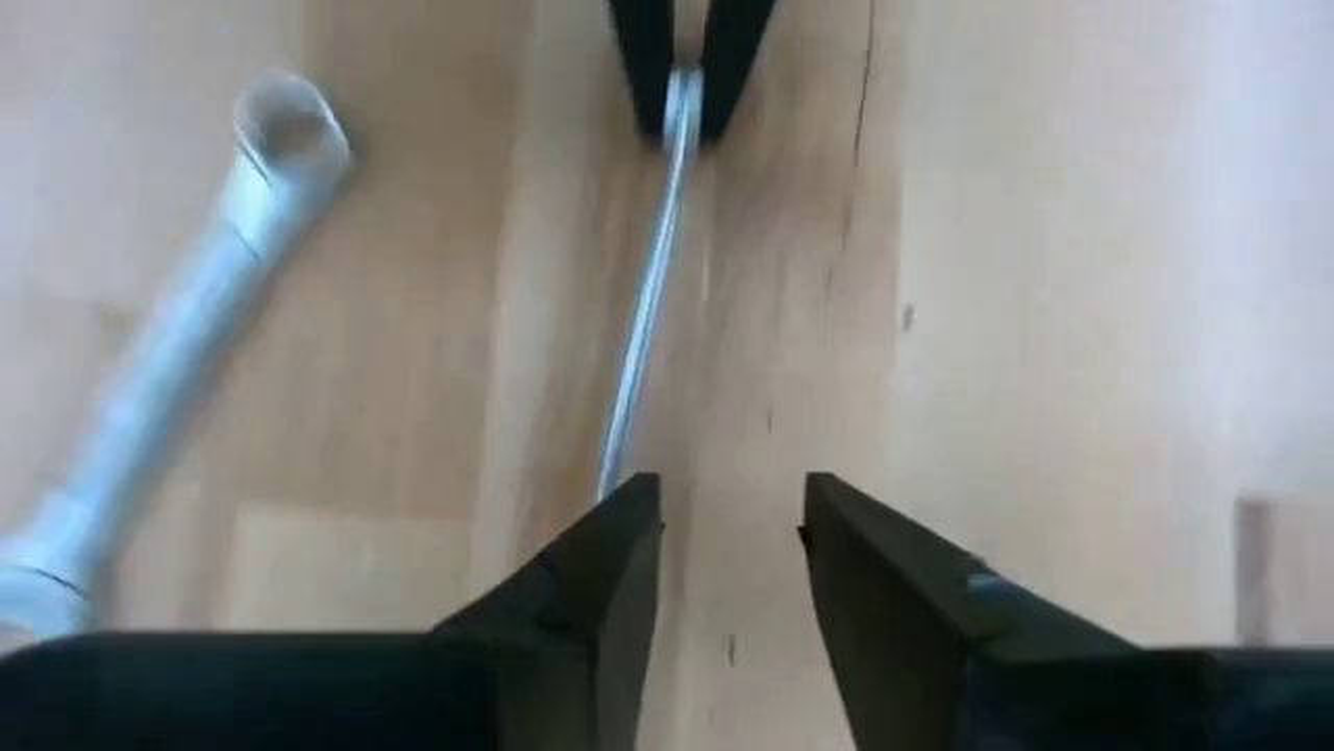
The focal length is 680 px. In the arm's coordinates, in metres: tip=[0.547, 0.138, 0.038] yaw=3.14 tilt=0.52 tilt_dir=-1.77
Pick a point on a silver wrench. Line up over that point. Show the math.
Silver wrench: pixel (294, 153)
Spot straight below the gripper: (704, 489)
Offset right in the picture ≈ -0.082 m
Offset up in the picture ≈ 0.065 m
Picture right, in the arm's axes = (cos(yaw), sin(yaw)) = (cos(3.14), sin(3.14)) = (-1.000, 0.002)
Picture up, in the arm's axes = (-sin(yaw), cos(yaw)) = (-0.002, -1.000)
Move = offset right * picture right + offset up * picture up = -0.082 * (-1.000, 0.002) + 0.065 * (-0.002, -1.000) = (0.082, -0.065) m
Goal = tip + move = (0.547, 0.138) + (0.082, -0.065) = (0.629, 0.073) m
Length of the move = sqrt(0.082^2 + (-0.065)^2) = 0.105 m
Lined up already (within 0.02 m)? 0.105 >= 0.02, so no
